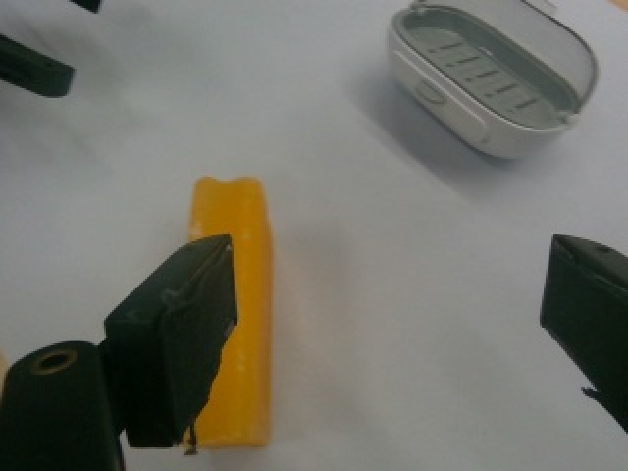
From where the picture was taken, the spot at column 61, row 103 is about 0.303 m away.
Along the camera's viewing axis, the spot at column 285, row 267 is 0.243 m out.
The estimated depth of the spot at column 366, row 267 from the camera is 0.241 m.
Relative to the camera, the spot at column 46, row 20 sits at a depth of 0.339 m.
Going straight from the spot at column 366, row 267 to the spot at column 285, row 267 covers 0.045 m.
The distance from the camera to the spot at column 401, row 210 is 0.257 m.
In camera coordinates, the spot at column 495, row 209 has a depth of 0.255 m.
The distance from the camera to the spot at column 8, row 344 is 0.228 m.
